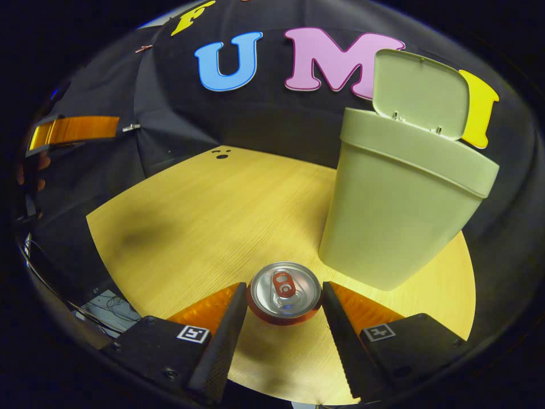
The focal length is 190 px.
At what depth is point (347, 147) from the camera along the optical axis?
0.650ft

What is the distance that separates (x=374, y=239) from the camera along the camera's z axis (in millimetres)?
224

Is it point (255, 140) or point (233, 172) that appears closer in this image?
point (233, 172)

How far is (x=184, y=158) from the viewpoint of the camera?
862 millimetres

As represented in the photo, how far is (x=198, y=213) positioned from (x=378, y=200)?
0.401 meters

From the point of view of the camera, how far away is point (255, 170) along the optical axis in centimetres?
64.4

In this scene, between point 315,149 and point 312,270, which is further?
point 315,149

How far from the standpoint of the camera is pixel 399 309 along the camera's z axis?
205mm

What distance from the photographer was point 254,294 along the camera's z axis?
0.394ft

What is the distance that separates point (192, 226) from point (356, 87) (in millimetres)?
614

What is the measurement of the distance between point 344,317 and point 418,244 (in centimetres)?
17.9

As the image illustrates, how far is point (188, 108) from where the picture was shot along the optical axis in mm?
697

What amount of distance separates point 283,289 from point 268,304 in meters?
0.017

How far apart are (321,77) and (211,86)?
431 millimetres

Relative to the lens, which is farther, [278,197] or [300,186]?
[300,186]

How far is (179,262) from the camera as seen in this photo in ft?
1.010

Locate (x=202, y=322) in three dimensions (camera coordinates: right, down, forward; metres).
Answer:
(-0.043, 0.078, 0.079)

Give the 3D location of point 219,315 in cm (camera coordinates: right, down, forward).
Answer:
(-3.5, 7.8, 9.0)

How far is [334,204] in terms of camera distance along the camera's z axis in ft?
0.844

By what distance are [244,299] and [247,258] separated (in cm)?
20.5

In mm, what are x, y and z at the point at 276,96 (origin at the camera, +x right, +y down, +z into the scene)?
(8, -423, 520)

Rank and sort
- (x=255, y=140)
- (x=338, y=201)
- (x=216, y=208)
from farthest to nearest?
(x=255, y=140)
(x=216, y=208)
(x=338, y=201)

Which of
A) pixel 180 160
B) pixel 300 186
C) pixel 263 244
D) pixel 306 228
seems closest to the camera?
pixel 263 244
